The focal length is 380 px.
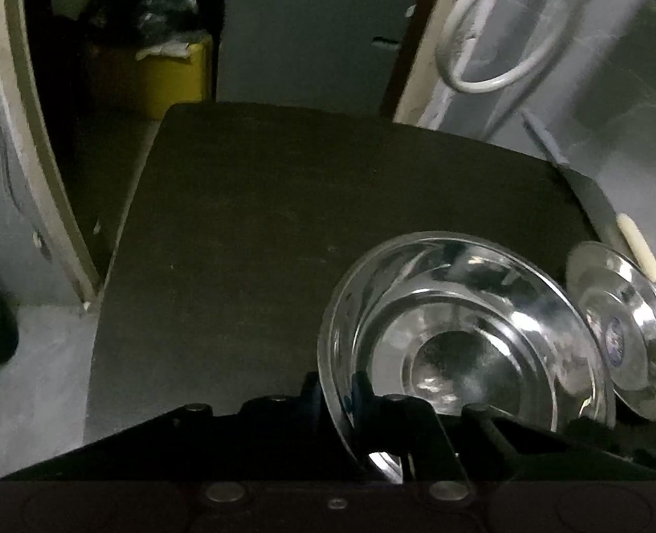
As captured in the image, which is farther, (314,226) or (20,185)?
(20,185)

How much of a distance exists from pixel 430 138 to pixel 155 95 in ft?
4.600

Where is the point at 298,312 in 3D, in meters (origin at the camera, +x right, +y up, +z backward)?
(-0.015, -0.023, -0.188)

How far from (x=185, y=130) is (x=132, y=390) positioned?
0.642 ft

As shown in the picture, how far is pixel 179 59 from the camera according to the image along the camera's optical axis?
48.11 inches

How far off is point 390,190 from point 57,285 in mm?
997

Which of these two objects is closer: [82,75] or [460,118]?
[460,118]

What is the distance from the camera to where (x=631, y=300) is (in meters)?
0.239

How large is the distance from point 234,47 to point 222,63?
6.0cm

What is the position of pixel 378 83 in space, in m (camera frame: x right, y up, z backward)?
(0.134, 0.501, -0.953)

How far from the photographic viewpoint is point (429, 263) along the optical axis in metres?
0.186

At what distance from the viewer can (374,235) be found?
0.230 meters

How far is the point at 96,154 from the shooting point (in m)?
1.274

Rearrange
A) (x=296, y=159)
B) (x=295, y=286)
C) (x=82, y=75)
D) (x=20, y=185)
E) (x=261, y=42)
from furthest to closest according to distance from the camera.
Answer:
(x=82, y=75)
(x=261, y=42)
(x=20, y=185)
(x=296, y=159)
(x=295, y=286)

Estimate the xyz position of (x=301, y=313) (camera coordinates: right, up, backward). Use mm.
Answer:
(-13, -23, -189)

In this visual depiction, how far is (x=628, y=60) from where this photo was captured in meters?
0.307

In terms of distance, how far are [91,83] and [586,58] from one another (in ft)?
5.291

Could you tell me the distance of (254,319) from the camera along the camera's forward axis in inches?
7.15

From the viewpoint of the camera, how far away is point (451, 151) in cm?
31.2

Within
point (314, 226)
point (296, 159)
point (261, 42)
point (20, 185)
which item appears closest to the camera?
point (314, 226)

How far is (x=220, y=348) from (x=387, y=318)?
0.263ft

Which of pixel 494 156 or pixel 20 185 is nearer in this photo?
pixel 494 156

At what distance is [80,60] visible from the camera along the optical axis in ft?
3.639
